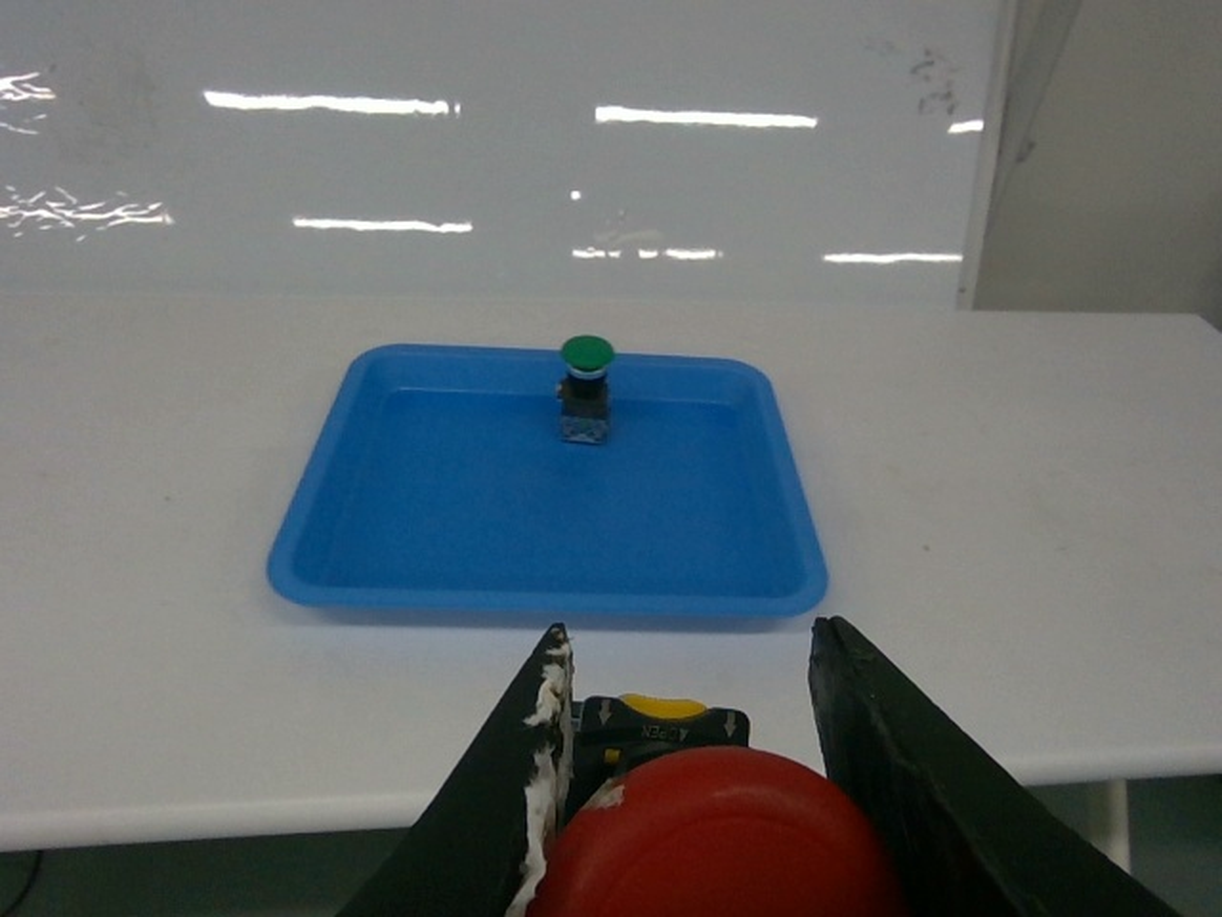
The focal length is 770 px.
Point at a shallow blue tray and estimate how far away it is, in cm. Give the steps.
Position in the image: (461, 575)
Edges: (301, 476), (803, 492)
Size in the image = √((803 - 301)² + (492 - 476)²) = 502 px
True size ≈ 33.0 cm
Distance = focal length × true size / size in the image = 770 × 33.0 / 502 = 50.6 cm
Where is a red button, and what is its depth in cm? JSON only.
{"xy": [709, 835], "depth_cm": 7.1}
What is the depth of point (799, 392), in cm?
66.2
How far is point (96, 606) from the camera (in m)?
0.452
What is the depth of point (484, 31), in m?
0.677
